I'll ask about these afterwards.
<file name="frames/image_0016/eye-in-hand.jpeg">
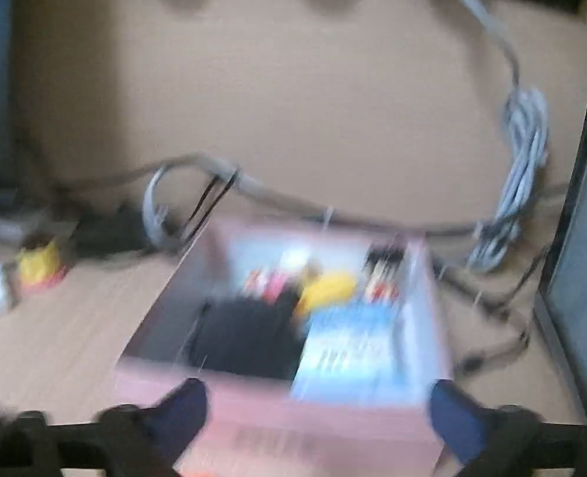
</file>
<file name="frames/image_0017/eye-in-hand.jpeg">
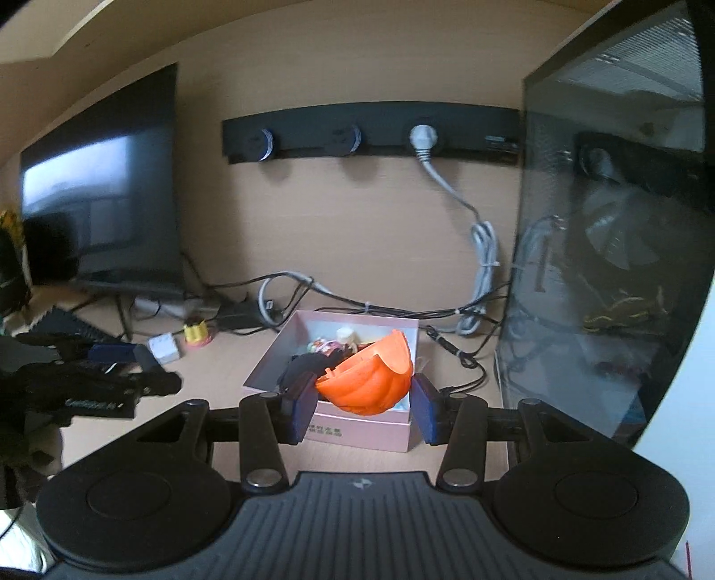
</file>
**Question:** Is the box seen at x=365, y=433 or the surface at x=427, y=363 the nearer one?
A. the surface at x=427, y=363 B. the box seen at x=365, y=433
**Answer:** B.

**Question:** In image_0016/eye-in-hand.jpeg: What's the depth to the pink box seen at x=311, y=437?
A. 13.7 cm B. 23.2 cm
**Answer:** B.

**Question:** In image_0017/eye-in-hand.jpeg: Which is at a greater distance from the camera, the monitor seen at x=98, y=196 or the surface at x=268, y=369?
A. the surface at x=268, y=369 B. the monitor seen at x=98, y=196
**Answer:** B.

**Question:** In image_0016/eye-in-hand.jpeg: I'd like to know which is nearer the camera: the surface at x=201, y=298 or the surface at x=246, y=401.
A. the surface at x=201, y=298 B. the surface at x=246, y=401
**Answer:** B.

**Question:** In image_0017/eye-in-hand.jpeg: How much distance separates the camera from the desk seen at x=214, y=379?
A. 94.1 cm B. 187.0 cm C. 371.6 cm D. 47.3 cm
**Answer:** D.

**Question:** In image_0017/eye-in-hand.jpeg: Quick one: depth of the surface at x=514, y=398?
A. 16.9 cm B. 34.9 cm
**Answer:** B.

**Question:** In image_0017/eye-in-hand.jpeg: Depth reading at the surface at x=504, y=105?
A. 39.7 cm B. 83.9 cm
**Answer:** A.

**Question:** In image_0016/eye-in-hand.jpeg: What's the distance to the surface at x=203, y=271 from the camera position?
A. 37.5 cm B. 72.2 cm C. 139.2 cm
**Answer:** A.

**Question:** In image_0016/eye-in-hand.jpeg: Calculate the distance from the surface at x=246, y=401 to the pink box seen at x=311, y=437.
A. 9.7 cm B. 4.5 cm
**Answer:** B.

